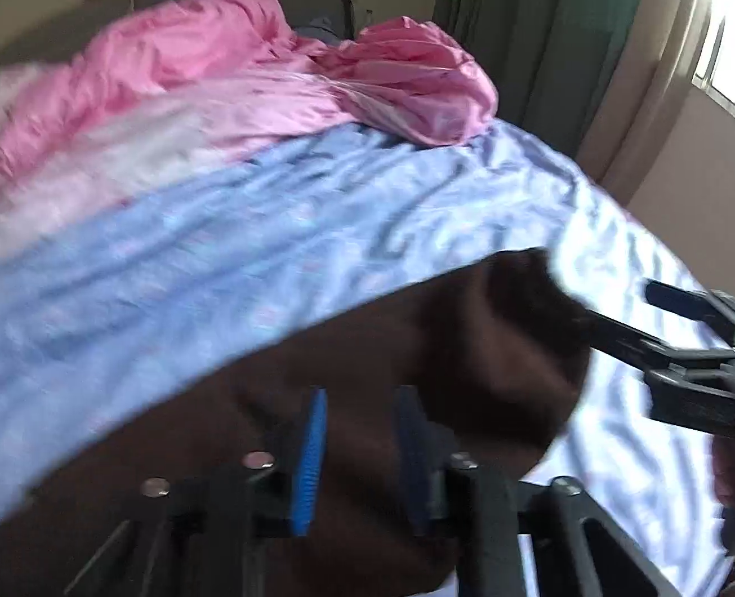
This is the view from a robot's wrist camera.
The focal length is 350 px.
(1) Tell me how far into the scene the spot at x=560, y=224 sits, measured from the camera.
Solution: 427 millimetres
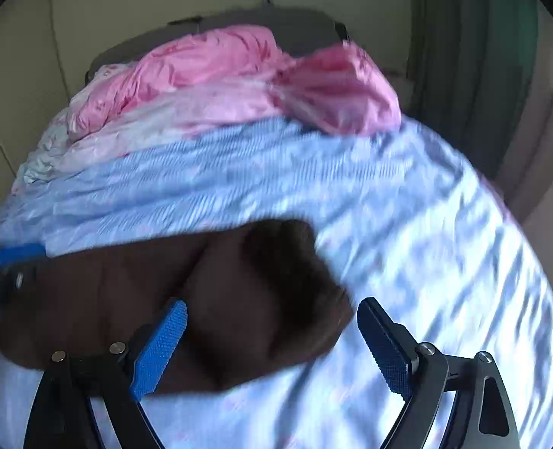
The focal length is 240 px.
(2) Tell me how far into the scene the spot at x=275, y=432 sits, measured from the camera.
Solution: 148 millimetres
